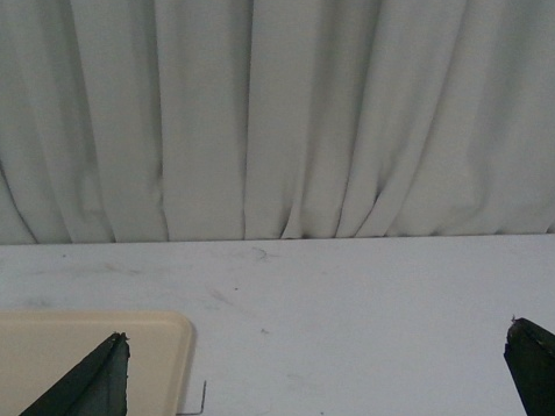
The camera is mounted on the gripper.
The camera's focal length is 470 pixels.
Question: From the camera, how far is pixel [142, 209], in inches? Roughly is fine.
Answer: 23 in from the camera.

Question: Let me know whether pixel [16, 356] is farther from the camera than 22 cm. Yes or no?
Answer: Yes.

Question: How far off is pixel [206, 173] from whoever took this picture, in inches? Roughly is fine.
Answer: 22 in, roughly.

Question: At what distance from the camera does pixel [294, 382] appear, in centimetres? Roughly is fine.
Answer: The depth is 42 cm.

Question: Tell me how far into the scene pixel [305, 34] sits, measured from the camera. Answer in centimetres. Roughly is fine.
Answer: 46 cm.

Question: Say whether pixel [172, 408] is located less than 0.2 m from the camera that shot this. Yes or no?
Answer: No.

